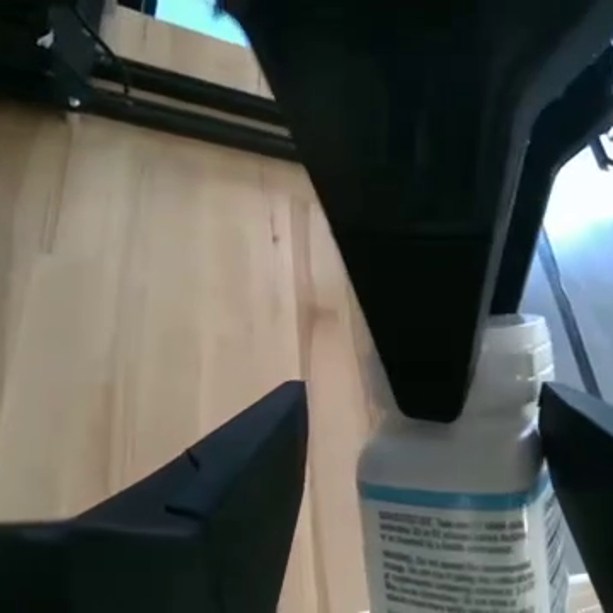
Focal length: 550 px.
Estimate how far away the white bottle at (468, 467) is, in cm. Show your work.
Actual size ≈ 3.6 cm
Edges: (357, 475), (544, 463)
Size in the image = √((544 − 357)² + (475 − 463)²) = 187 px
Depth = focal length × actual size / size in the image = 550 × 3.6 / 187 = 10.6 cm
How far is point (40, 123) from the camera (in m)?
0.511
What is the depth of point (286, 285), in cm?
54.7
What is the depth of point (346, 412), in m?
0.504
